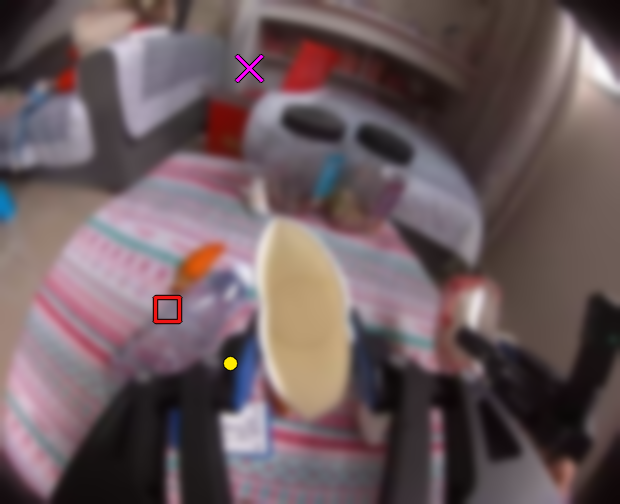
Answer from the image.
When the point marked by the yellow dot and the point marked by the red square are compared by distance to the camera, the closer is the point marked by the yellow dot.
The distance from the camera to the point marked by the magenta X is 0.755 metres.
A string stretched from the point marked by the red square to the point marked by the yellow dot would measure 0.165 metres.
